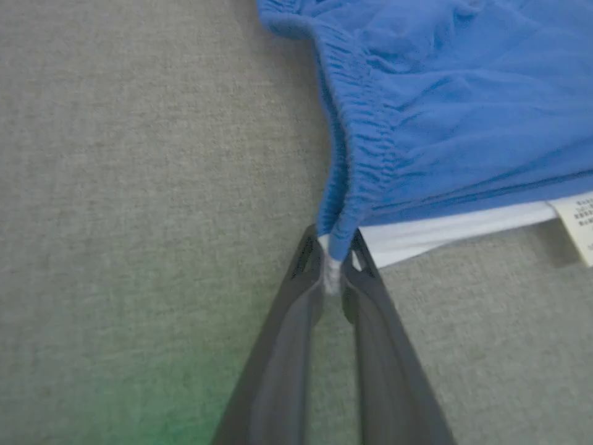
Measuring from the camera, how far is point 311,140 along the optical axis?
11.5cm

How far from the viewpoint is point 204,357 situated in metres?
0.090

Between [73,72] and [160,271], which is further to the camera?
[73,72]

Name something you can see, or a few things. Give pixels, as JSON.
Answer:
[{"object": "gathered waistband", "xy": [358, 142]}]

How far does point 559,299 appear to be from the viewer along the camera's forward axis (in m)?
0.099

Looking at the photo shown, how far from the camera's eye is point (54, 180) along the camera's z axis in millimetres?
106

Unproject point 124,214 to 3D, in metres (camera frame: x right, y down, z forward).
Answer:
(-0.056, -0.003, 0.102)

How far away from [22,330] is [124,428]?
4.1 cm

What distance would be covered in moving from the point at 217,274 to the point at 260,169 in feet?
0.129

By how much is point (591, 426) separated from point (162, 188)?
0.531 feet

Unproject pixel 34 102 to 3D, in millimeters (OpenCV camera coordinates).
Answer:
(-100, -46, 117)

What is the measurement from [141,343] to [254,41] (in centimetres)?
12.6

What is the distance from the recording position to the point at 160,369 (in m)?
0.088

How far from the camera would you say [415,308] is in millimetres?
95

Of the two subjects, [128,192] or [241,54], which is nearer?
[128,192]

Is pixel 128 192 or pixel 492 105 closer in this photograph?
pixel 128 192

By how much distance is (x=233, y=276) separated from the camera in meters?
0.097

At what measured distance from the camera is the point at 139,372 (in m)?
0.088
